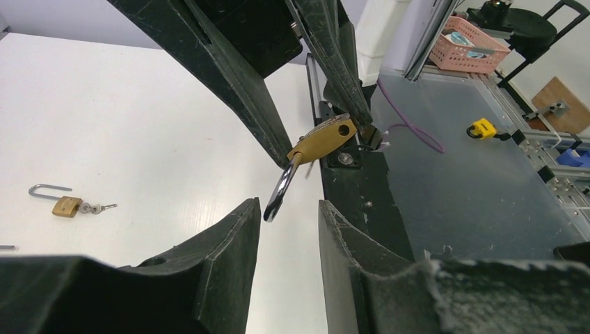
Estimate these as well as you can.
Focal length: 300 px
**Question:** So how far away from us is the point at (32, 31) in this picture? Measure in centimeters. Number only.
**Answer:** 74.1

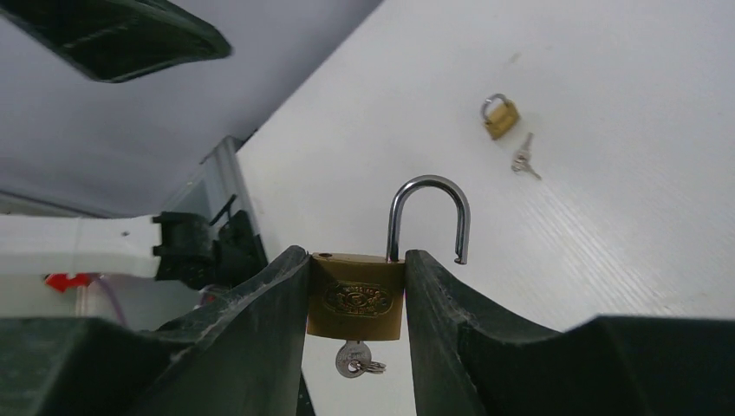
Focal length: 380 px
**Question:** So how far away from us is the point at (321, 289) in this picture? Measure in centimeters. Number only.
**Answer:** 13.7

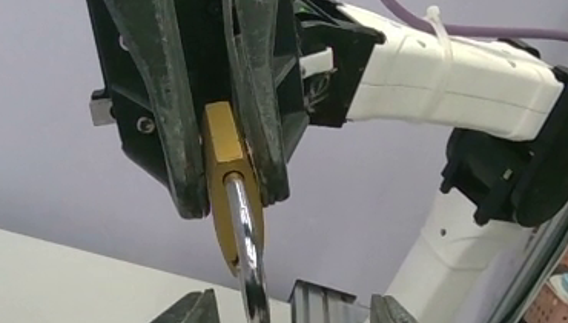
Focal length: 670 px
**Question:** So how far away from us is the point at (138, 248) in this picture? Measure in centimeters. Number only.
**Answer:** 92.5

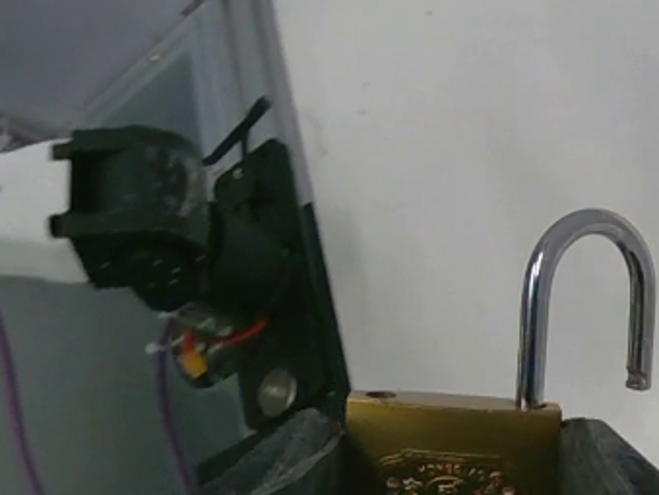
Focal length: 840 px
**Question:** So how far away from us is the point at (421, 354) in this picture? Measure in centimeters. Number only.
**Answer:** 47.2

